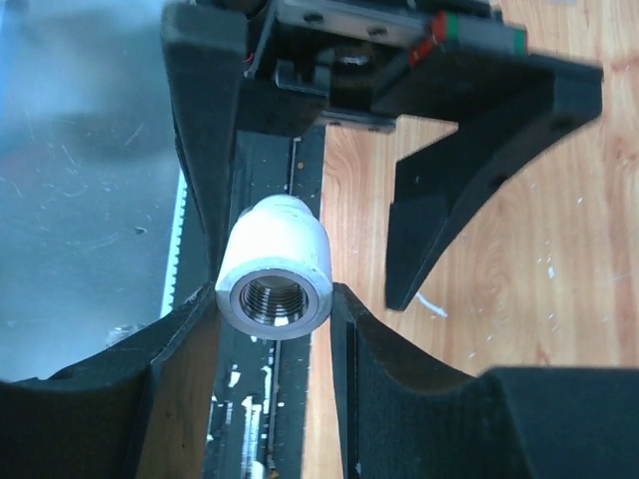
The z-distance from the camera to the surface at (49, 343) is 0.47m.
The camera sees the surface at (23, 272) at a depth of 0.50m.
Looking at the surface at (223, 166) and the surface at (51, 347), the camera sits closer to the surface at (223, 166).
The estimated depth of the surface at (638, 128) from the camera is 0.40m.
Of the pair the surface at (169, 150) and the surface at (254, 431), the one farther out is the surface at (169, 150).
